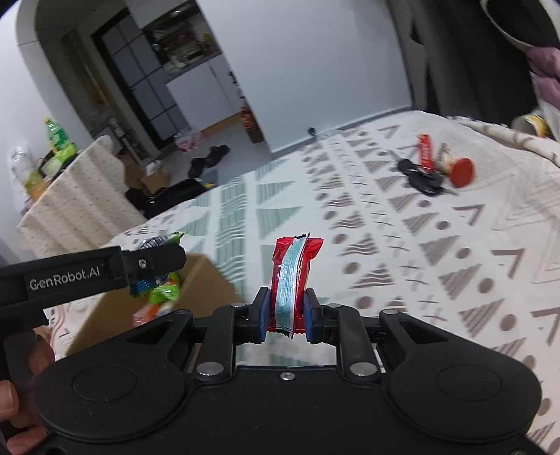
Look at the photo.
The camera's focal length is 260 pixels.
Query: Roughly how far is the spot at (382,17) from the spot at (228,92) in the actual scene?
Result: 1.70 metres.
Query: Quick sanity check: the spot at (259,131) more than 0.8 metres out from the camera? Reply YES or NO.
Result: YES.
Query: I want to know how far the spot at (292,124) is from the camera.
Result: 1.40 metres.
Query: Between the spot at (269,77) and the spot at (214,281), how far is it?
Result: 1.27 metres.
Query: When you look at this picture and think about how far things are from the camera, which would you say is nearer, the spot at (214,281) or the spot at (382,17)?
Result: The spot at (214,281).
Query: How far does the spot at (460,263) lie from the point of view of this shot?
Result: 0.23 metres.
